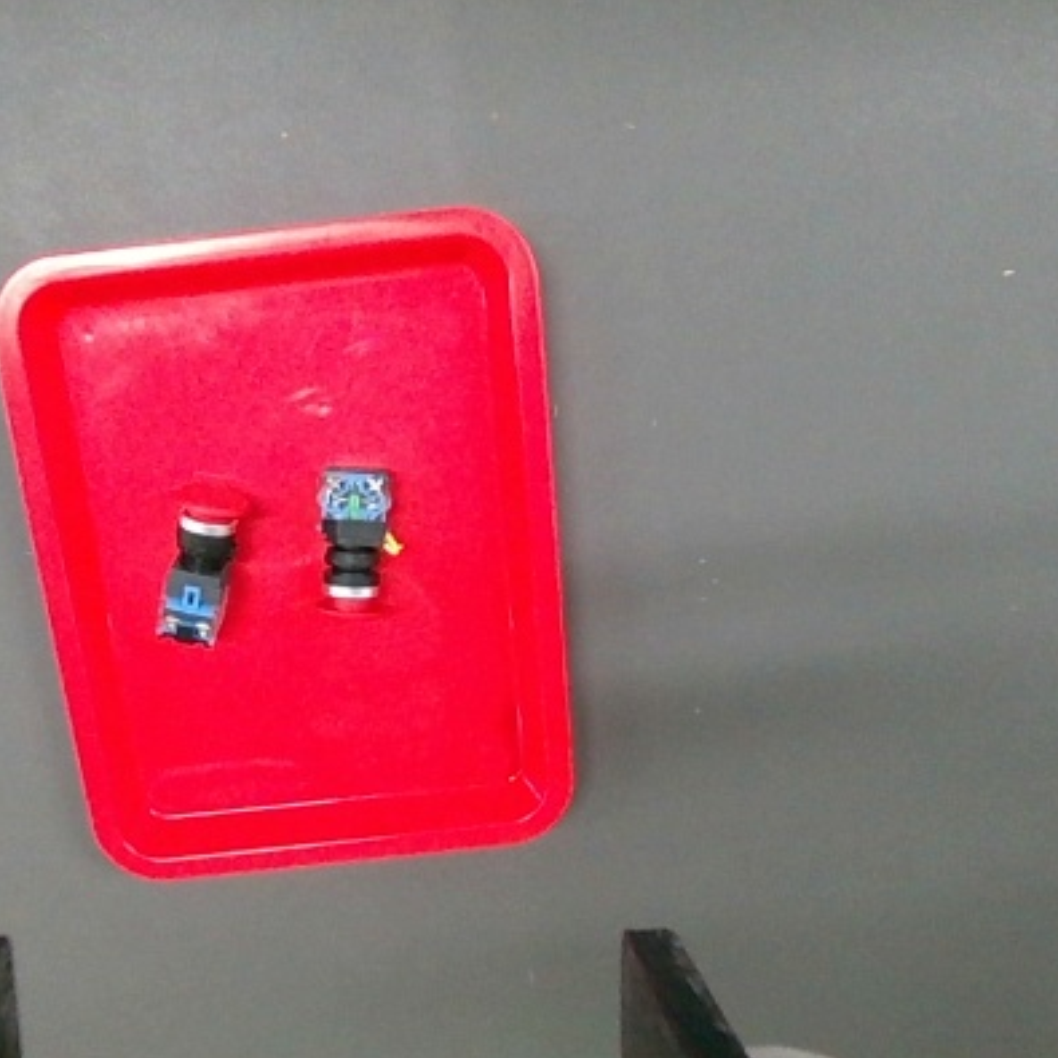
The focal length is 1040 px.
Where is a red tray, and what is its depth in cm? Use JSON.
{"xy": [253, 362], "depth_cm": 53.2}
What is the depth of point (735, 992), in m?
0.633
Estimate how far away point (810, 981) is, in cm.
63.2
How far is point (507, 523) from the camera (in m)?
0.551
